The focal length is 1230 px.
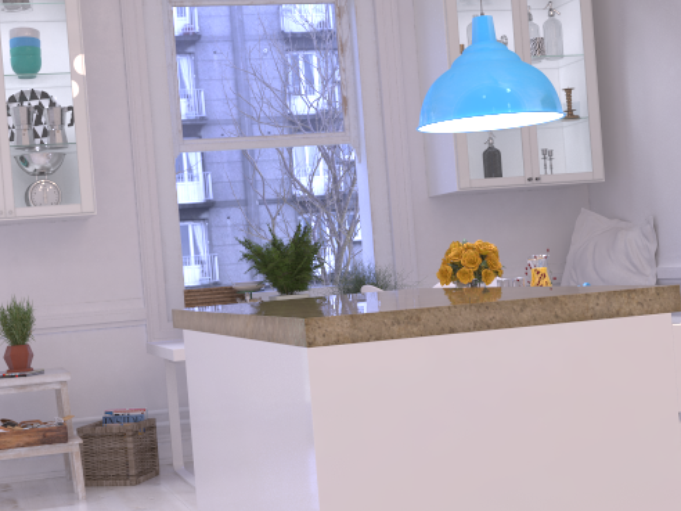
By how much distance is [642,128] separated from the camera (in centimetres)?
628

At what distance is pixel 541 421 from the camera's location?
199 cm

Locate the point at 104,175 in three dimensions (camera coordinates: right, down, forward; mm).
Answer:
(-1166, -396, 6020)

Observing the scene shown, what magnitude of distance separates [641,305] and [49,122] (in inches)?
158

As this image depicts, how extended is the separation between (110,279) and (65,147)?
758mm

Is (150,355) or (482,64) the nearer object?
(482,64)

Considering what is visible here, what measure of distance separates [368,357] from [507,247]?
191 inches

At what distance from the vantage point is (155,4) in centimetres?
616

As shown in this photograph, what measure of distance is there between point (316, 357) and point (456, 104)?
2.78 meters

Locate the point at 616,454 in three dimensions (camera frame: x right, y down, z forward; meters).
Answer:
(0.45, 0.33, 2.03)

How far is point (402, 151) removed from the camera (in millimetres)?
6496

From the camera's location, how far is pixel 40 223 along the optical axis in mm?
5915

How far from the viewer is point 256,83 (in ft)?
21.1

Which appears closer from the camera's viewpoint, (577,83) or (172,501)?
(172,501)

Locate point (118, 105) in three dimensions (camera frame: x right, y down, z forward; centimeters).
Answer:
(-110, -74, 605)

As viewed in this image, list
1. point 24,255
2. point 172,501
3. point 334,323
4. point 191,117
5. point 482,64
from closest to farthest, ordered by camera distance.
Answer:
point 334,323 → point 482,64 → point 172,501 → point 24,255 → point 191,117

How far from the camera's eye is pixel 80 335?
5.96 meters

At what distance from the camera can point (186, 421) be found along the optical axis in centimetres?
604

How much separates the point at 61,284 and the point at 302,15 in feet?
6.27

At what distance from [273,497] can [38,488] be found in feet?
12.2

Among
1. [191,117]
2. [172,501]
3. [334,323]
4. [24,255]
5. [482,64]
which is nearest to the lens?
[334,323]

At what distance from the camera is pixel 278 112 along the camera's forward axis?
6.46m

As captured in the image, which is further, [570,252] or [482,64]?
[570,252]
